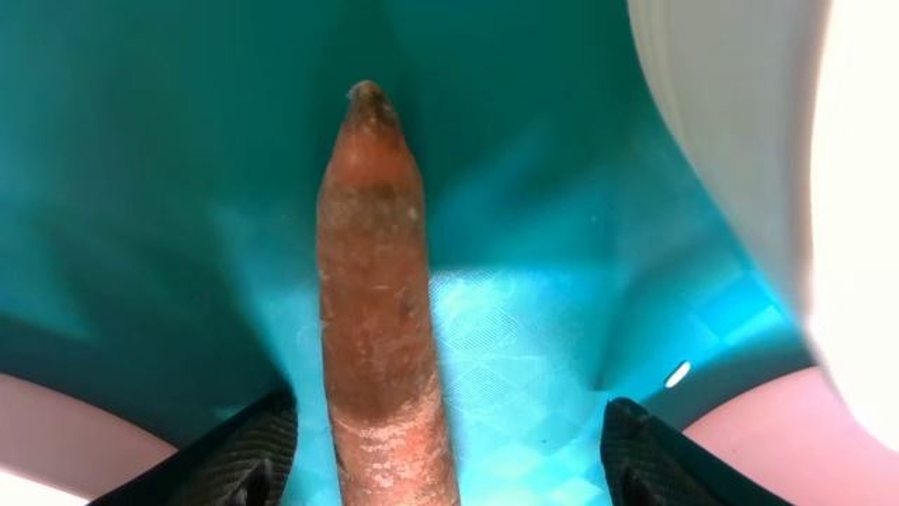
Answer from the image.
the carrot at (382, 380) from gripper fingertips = 1.2 in
